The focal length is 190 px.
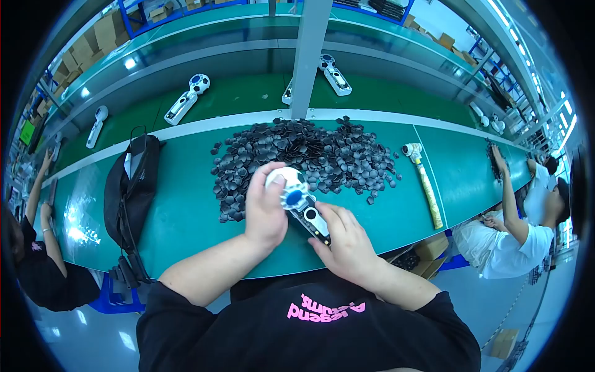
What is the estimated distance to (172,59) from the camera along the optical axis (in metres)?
0.67

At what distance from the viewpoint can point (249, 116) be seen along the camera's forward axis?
0.45 meters

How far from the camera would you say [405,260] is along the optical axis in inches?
41.38

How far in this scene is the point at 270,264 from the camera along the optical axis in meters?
0.33

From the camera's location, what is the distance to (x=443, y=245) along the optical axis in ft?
3.00

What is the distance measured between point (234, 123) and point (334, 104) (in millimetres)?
306

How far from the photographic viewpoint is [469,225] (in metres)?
0.75

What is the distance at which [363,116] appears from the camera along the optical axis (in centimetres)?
49.1

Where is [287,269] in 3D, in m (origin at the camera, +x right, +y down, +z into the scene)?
(-0.015, 0.143, 0.328)

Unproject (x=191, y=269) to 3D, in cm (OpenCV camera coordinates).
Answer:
(-16.9, 12.7, 25.5)

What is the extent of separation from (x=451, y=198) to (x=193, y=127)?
774 mm

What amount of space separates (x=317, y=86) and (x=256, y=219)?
0.48 meters

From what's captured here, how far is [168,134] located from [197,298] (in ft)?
1.31

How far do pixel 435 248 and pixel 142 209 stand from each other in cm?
139.9

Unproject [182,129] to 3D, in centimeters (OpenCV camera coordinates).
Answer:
(-29.6, -16.3, 41.6)

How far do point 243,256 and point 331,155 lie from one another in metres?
0.29

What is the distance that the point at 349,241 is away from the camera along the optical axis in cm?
27.5

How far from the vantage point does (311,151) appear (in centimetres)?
41.4
